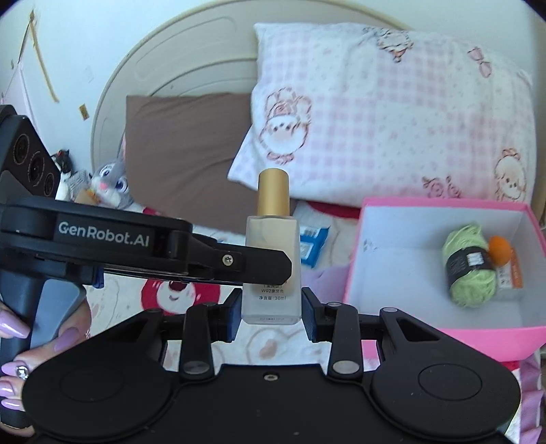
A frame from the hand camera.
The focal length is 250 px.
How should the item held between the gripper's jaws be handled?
Keep it upright and grip it gently but firmly so that it does not slip or get crushed.

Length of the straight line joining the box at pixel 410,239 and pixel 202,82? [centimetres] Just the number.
66.0

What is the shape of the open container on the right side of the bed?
Rectangular

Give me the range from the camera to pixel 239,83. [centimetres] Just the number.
58.6

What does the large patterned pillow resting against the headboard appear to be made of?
Soft fabric

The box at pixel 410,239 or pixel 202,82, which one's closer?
box at pixel 410,239

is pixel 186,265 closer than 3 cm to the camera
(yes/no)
No.

